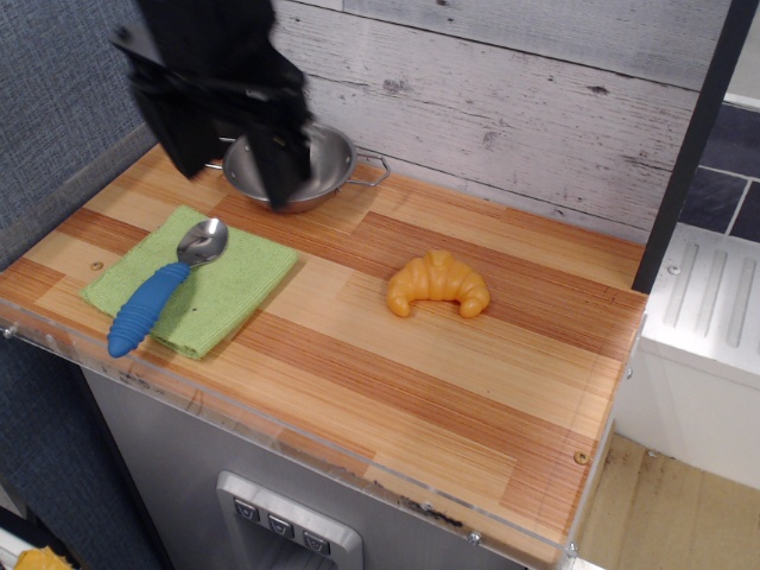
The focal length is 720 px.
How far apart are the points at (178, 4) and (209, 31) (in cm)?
1.7
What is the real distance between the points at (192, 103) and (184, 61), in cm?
3.3
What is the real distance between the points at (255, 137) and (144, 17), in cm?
6.2
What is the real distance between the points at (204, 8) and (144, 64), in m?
0.063
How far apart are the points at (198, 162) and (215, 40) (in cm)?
8.4
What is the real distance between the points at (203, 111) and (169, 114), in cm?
2.2
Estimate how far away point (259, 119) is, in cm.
28.8
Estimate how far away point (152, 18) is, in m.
0.278
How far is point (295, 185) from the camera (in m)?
0.328
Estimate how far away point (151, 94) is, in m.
0.318
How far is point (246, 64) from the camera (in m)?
0.289
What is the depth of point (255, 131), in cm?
28.8
